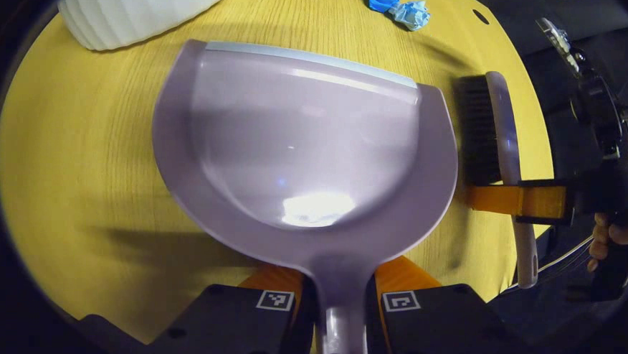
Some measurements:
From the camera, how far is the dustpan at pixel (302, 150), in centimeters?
~16 centimeters.
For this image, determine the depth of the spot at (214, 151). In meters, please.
~0.14 meters.
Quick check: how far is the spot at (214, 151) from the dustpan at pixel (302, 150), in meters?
~0.06 meters.
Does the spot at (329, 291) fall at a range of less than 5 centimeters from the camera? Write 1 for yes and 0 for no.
0
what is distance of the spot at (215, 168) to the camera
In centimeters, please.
~14 centimeters.
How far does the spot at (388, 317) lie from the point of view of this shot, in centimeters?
~6 centimeters.
